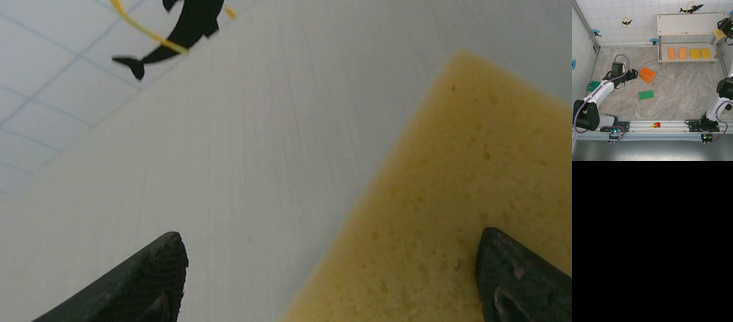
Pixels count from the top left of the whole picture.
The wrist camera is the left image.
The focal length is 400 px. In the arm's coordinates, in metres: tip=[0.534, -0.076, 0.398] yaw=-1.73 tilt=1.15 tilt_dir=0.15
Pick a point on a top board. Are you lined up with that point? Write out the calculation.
Top board: at (248, 146)
Where the gripper would land if lowered straight down: (378, 270)
Gap right in the image ≈ -0.074 m
Gap up in the image ≈ 0.068 m
Image right, in the arm's axes = (cos(yaw), sin(yaw)) = (cos(-1.73), sin(-1.73)) = (-0.159, -0.987)
Image up, in the arm's axes = (-sin(yaw), cos(yaw)) = (0.987, -0.159)
Move = gap right * image right + gap up * image up = -0.074 * (-0.159, -0.987) + 0.068 * (0.987, -0.159) = (0.079, 0.062) m
Target = tip + move = (0.534, -0.076) + (0.079, 0.062) = (0.613, -0.014) m
Length of the move = sqrt(0.079^2 + 0.062^2) = 0.100 m
Lined up (within 0.02 m)? 0.100 >= 0.02, so no
